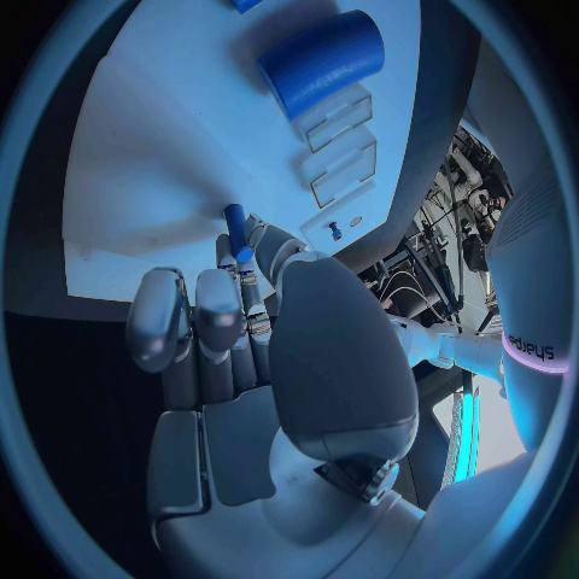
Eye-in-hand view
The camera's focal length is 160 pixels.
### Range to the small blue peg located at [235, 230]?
0.118 m

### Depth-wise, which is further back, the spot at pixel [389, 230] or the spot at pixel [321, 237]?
The spot at pixel [389, 230]

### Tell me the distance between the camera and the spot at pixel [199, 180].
0.100 m

